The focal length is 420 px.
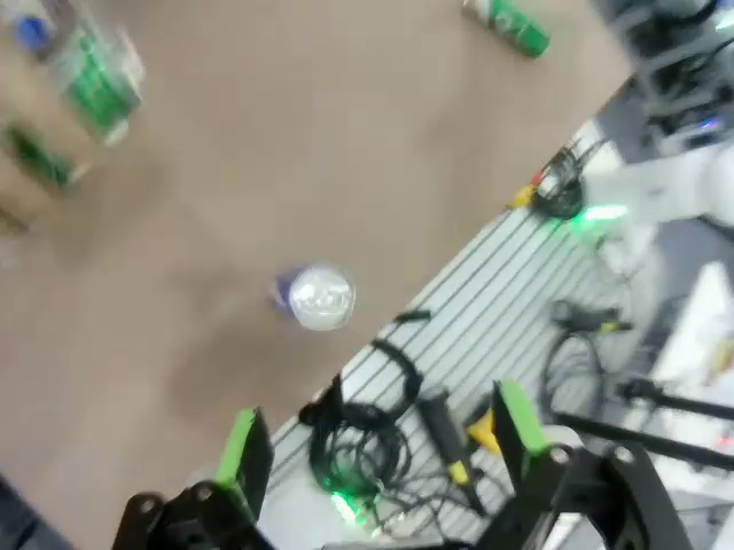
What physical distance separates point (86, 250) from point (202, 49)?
255 millimetres

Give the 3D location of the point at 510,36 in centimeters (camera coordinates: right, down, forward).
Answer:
(21.1, -36.4, 51.6)

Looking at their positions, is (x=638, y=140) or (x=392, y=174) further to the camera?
(x=638, y=140)

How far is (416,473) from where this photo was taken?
626 mm

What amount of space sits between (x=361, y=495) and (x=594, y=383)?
56.4cm

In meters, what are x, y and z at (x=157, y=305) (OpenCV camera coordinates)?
(-0.215, 0.024, 0.389)

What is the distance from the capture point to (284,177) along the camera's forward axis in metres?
0.43

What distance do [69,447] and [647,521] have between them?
1.630 feet

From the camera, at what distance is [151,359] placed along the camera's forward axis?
15.22 inches

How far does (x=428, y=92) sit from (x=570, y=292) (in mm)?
502

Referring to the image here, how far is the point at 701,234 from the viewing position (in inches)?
87.22

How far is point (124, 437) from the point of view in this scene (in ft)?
1.22

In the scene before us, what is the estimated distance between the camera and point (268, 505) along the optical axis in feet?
1.78

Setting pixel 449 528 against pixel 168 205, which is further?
pixel 449 528

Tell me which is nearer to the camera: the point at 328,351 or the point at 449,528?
the point at 328,351

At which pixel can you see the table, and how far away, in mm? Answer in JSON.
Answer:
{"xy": [344, 149], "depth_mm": 457}

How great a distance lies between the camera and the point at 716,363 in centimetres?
80.6

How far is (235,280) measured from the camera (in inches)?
16.47
